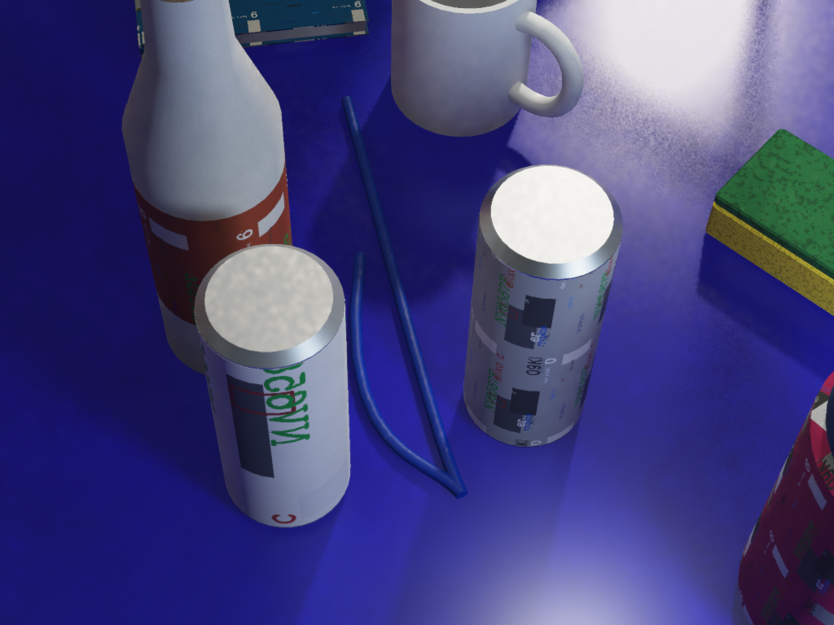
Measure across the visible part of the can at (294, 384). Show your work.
True size ≈ 5.2 cm
Endpoints: (208, 388), (347, 383)
Size in the image = √((347 − 208)² + (388 − 383)²) = 139 px
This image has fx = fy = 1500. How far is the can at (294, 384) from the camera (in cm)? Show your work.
Distance from the camera = focal length × true size ÷ size in the image = 1500 × 5.2 ÷ 139 = 56.1 cm
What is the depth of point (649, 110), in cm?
75.7
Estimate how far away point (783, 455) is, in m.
0.649
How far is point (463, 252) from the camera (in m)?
0.706
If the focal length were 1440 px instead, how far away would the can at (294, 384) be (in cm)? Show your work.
Distance from the camera = focal length × true size ÷ size in the image = 1440 × 5.2 ÷ 139 = 53.9 cm
